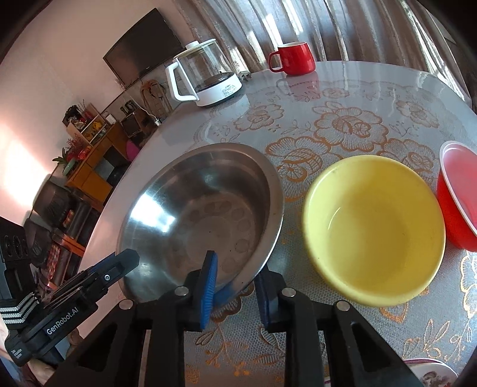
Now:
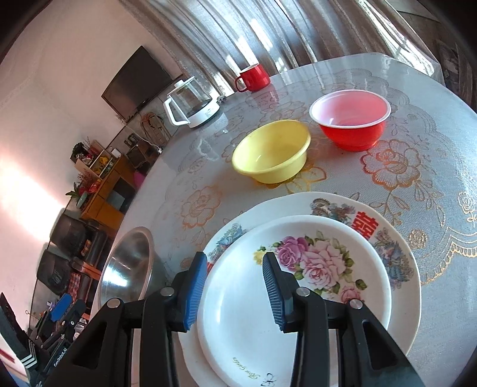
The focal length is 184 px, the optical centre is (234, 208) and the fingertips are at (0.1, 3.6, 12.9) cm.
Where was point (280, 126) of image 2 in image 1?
[380, 167]
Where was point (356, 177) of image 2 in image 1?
[451, 294]
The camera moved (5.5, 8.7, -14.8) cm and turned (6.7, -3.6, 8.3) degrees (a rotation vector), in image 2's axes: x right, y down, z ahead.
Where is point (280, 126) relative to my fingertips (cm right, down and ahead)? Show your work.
In image 1: (380, 167)
Lens distortion: too large to triangulate
Estimated depth ≈ 25.5 cm
Right of the camera ≈ 7.1 cm
Down from the camera ≈ -12.5 cm
Offset = (right, down, depth) - fingertips = (7.1, -12.5, 25.5) - (0.1, 3.6, 12.9) = (7.0, -16.1, 12.6) cm
Between the fingers? no
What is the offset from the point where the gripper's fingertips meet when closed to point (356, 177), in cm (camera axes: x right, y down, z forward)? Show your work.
In image 1: (451, 294)
Lens distortion: too large to triangulate
Estimated depth ≈ 18.0 cm
Right of the camera ≈ 14.3 cm
Down from the camera ≈ -3.6 cm
Offset = (right, down, depth) - fingertips = (14.3, -3.6, 18.0) - (0.1, 3.6, 12.9) = (14.2, -7.2, 5.1) cm
Between the fingers? no
